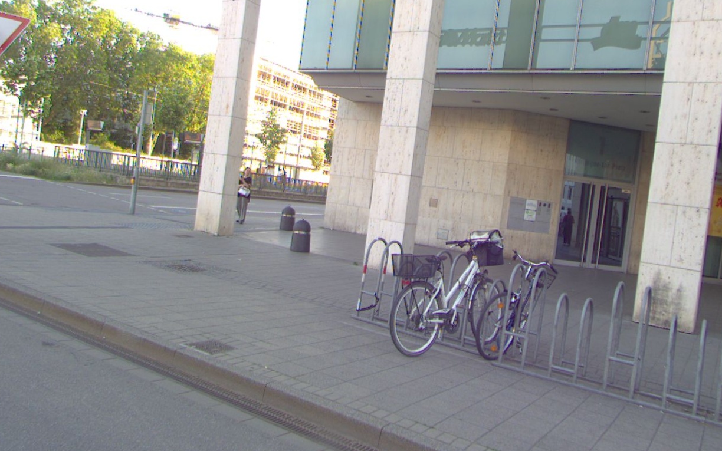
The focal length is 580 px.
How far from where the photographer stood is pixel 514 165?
16.6 m

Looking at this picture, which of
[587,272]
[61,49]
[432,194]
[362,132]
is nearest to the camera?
[587,272]

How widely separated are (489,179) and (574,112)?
2930mm

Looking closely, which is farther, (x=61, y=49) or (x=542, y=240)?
(x=61, y=49)

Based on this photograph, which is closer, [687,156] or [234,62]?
[687,156]

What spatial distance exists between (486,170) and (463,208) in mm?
1300

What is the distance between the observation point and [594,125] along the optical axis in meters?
17.0

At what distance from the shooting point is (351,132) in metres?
19.2

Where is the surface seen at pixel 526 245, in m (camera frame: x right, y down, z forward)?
(4.83, 0.56, 16.80)

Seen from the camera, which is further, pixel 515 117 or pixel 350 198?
pixel 350 198

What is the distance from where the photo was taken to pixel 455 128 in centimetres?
1736

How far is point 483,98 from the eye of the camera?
15.4m

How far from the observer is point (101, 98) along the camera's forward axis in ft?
261

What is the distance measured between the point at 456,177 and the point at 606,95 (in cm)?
537

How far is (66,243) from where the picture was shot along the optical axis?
10.4 meters

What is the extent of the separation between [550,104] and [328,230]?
8192 mm

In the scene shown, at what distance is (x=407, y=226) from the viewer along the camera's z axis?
11402 millimetres

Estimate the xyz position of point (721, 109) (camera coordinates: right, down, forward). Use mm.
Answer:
(5343, -1645, 8380)

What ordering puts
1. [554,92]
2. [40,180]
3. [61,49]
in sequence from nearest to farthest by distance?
[554,92] → [40,180] → [61,49]

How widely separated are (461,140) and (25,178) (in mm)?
18258

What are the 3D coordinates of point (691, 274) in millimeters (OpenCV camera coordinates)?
(4970, 711, 8621)

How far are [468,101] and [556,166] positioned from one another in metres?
3.26

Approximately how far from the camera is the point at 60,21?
77253mm
